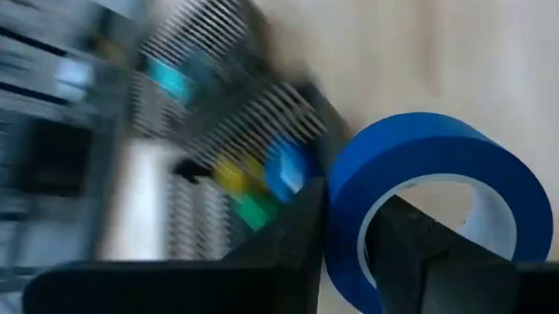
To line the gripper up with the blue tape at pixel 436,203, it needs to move 6.0 centimeters right.
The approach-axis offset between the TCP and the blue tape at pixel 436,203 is 6.4 centimeters.
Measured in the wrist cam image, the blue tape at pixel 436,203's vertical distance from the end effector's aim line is 4.3 centimeters down.
